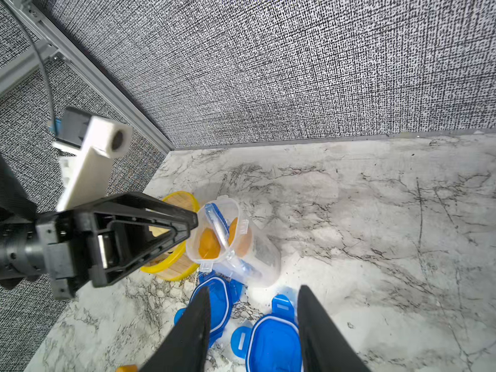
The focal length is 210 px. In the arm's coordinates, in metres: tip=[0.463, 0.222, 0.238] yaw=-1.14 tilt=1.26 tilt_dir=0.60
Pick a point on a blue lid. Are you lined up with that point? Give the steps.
Blue lid: pixel (273, 342)
Spot straight below the gripper: (345, 355)
Gap right in the picture ≈ -0.089 m
Gap up in the picture ≈ 0.015 m
Picture right, in the arm's axes = (cos(yaw), sin(yaw)) = (cos(-1.14), sin(-1.14)) = (0.418, -0.909)
Picture up, in the arm's axes = (-sin(yaw), cos(yaw)) = (0.909, 0.418)
Move = gap right × picture right + gap up × picture up = -0.089 × (0.418, -0.909) + 0.015 × (0.909, 0.418) = (-0.024, 0.087) m
Goal = tip + move = (0.463, 0.222) + (-0.024, 0.087) = (0.439, 0.309) m
Distance to move = √((-0.024)² + 0.087²) = 0.090 m
Lined up (within 0.02 m)? 0.090 ≥ 0.02, so no
